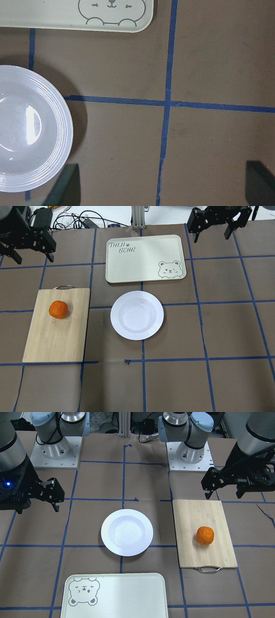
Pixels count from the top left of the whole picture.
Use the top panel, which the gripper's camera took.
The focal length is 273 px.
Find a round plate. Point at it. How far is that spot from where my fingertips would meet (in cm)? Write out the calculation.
Where the fingertips would meet: at (160, 168), depth: about 16.0 cm
Round plate: at (7, 134), depth: about 48.6 cm
Ahead = object depth - fingertip depth = 48.6 - 16.0 = 32.6 cm
Right of the fingertips: about -25.0 cm
Down from the fingertips: about 5.7 cm
Total distance = sqrt(ahead^2 + right^2 + down^2) = sqrt(32.6^2 + (-25.0)^2 + 5.7^2) = 41.5 cm
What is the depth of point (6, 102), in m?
0.476
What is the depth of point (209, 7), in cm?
46.9
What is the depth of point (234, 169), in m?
0.501
